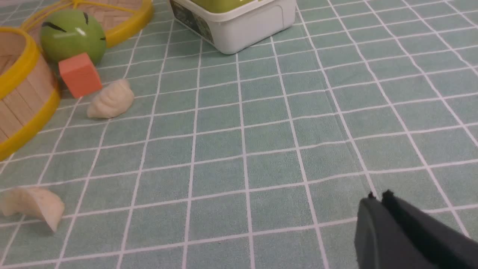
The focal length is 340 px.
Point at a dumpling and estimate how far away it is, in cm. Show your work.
Position in the image: (112, 102)
Endpoints: (87, 114), (131, 90)
Span in the image = √((131 - 87)² + (114 - 90)²) = 50 px
Physical span ≈ 5.6 cm
Depth = focal length · physical span / span in the image = 340 · 5.6 / 50 = 38.1 cm
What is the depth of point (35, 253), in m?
0.267
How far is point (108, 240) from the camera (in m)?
0.266
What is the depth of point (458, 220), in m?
0.233
